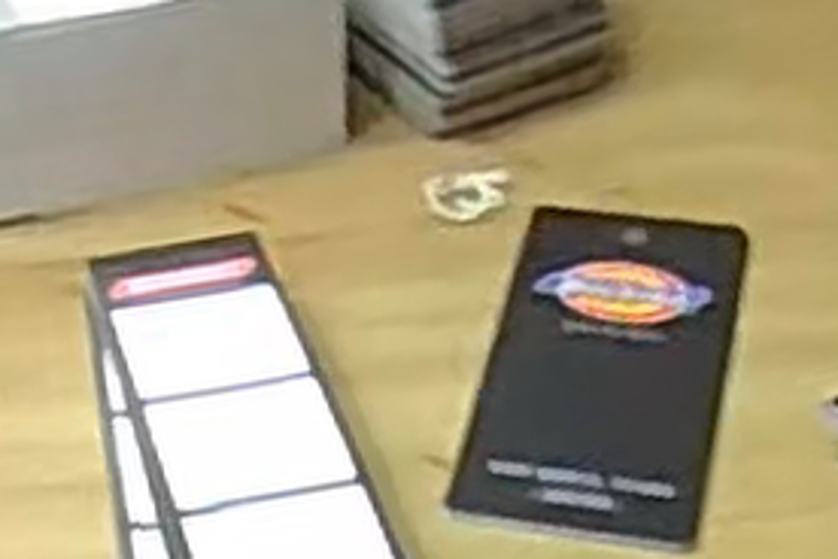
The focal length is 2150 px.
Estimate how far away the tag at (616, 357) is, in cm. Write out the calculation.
Opposite edges: (629, 213), (569, 533)
Physical size ≈ 6.9 cm
Size in the image = √((629 − 569)² + (533 − 213)²) = 326 px
Distance = focal length × physical size / size in the image = 2150 × 6.9 / 326 = 45.5 cm
